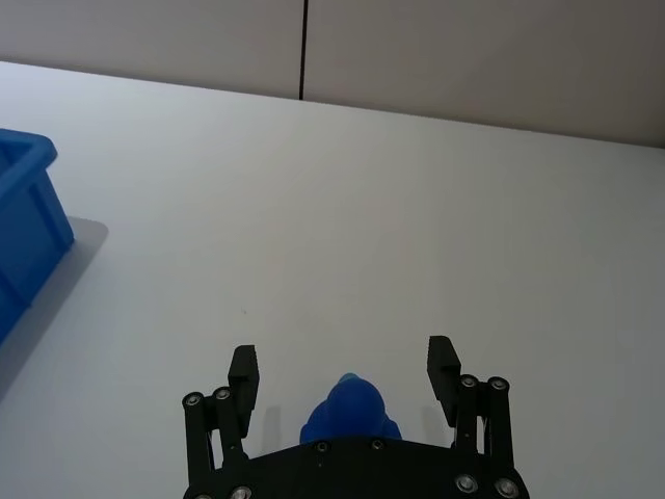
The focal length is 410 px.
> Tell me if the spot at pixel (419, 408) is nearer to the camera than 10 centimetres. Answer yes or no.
No.
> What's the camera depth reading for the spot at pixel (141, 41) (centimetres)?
42.6
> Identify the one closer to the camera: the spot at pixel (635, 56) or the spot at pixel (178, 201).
spot at pixel (178, 201)
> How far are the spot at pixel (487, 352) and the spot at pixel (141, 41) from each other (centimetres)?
44.5
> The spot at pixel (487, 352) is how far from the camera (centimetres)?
24.8
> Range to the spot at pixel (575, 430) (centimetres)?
21.7
